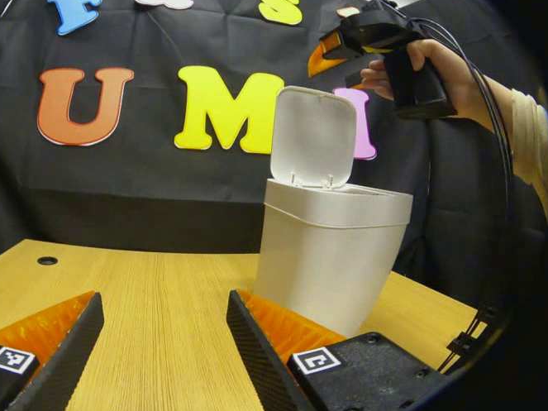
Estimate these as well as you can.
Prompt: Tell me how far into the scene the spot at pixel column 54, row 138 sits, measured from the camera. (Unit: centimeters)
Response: 49.9 cm

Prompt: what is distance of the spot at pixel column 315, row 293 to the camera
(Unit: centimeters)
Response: 31.4 cm

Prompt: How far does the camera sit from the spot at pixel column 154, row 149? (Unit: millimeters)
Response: 636 mm

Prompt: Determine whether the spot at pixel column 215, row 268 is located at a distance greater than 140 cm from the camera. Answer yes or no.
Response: No

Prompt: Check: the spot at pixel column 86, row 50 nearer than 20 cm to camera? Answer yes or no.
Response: No

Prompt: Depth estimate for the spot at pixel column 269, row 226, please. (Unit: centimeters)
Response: 41.4 cm

